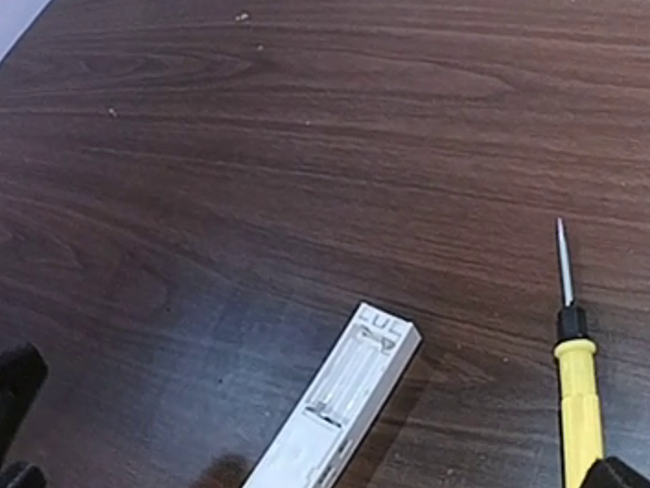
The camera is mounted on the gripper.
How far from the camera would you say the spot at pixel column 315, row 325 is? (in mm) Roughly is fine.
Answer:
about 334 mm
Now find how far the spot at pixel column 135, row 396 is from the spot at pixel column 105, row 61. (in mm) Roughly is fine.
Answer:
about 357 mm
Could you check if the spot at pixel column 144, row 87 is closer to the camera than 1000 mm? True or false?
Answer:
true
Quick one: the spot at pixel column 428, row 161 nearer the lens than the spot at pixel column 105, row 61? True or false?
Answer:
true
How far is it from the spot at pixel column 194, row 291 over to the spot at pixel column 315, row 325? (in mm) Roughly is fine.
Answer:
about 86 mm
